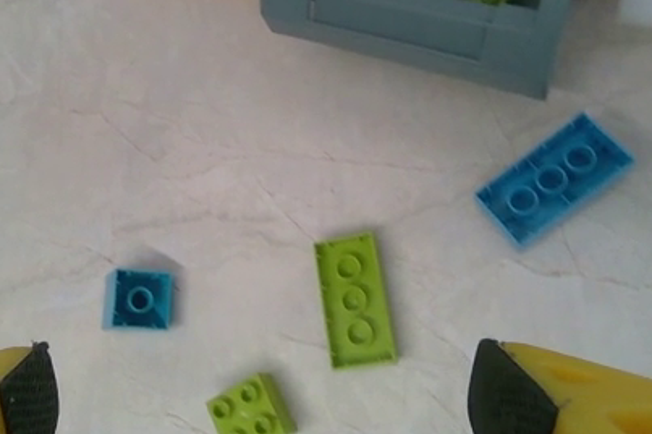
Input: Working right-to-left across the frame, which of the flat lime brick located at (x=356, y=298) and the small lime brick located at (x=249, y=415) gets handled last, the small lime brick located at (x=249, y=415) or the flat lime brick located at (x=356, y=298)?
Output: The small lime brick
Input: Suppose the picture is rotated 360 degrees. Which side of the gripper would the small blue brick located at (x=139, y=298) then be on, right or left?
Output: Left
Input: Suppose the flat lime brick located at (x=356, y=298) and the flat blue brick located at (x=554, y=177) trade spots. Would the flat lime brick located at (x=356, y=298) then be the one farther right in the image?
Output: Yes
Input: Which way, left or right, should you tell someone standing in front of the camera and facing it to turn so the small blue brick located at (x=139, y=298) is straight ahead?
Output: Right
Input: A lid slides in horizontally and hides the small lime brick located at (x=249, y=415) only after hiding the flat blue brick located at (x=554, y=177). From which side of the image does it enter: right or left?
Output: Right
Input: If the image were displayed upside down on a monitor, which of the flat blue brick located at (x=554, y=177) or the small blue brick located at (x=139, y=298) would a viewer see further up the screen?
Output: The small blue brick
